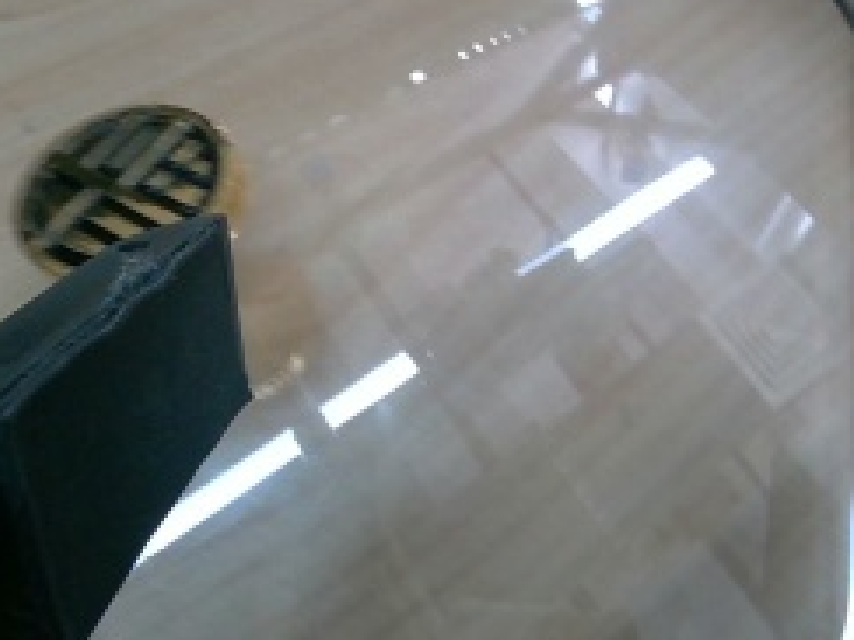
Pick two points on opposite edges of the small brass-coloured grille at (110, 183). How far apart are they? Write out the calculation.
True size ≈ 3.2 cm
Edge pixels: (14, 219), (224, 141)
Apparent size = √((224 − 14)² + (219 − 141)²) = 224 px
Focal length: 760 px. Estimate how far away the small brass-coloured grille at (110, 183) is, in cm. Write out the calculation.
Distance from the camera = focal length × true size ÷ apparent size = 760 × 3.2 ÷ 224 = 10.9 cm
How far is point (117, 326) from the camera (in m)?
0.064
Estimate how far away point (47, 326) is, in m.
0.061
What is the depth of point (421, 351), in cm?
13.6
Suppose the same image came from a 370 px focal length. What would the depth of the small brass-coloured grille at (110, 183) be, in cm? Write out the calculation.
Distance from the camera = focal length × true size ÷ apparent size = 370 × 3.2 ÷ 224 = 5.3 cm
